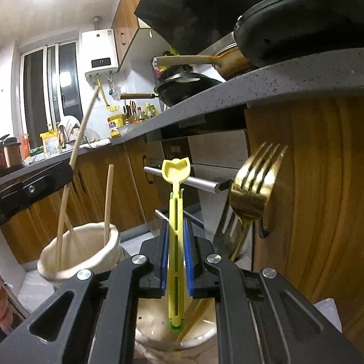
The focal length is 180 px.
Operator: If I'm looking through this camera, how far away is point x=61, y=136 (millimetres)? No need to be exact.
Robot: 1338
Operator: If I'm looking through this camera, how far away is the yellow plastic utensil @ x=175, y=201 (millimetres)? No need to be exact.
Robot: 134
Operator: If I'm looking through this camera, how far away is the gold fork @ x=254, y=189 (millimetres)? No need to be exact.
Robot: 98
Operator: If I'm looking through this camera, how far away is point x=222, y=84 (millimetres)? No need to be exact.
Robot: 260
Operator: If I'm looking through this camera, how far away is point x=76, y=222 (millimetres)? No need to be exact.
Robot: 1095
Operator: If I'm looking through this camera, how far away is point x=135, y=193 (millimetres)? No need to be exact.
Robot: 1298
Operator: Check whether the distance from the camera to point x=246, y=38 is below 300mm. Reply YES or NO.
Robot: YES
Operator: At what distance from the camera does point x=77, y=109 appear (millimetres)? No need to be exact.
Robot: 1521
